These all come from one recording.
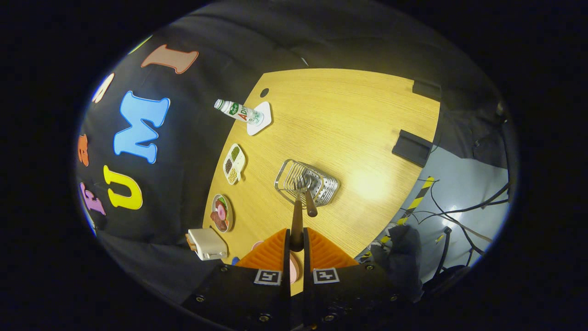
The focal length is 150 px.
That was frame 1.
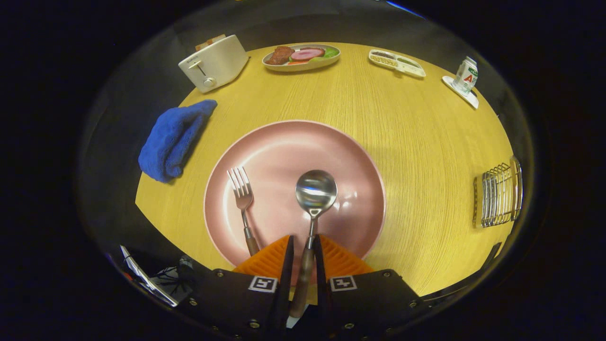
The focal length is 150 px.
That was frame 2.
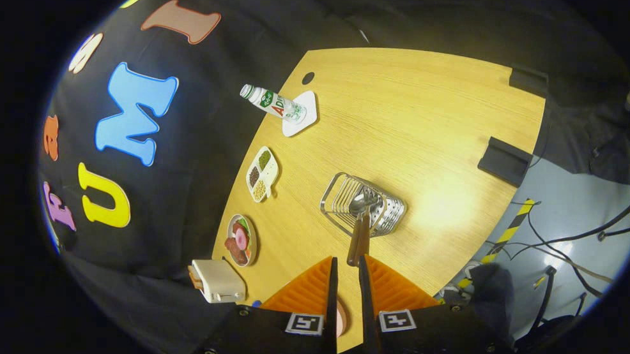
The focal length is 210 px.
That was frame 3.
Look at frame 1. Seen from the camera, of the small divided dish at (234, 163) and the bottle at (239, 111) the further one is the small divided dish.
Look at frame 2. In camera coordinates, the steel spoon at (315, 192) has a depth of 15.8 cm.
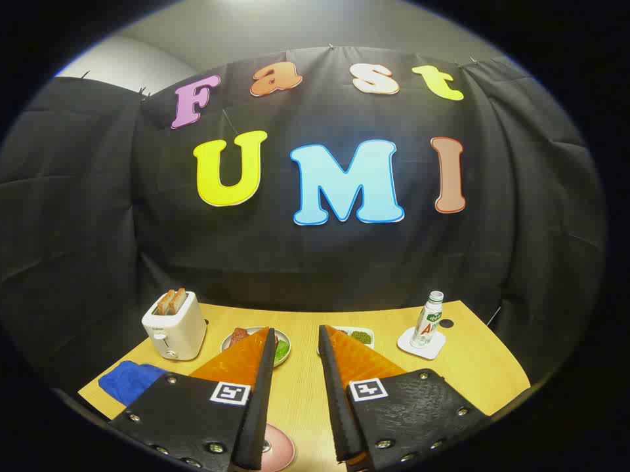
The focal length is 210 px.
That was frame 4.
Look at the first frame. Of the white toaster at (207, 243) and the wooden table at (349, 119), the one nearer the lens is the wooden table.
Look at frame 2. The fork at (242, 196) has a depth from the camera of 17.1 cm.
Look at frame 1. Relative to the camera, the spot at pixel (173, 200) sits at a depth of 68.0 cm.
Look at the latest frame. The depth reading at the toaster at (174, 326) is 40.8 cm.
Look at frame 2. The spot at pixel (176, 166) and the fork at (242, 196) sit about 15.2 cm from each other.
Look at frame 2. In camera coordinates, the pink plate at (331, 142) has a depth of 17.4 cm.
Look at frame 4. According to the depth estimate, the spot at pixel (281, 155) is 73.2 cm from the camera.
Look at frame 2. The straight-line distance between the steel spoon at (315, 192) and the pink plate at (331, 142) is 6.8 cm.
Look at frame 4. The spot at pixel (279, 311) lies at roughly 81.3 cm from the camera.
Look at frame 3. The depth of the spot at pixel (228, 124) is 74.9 cm.
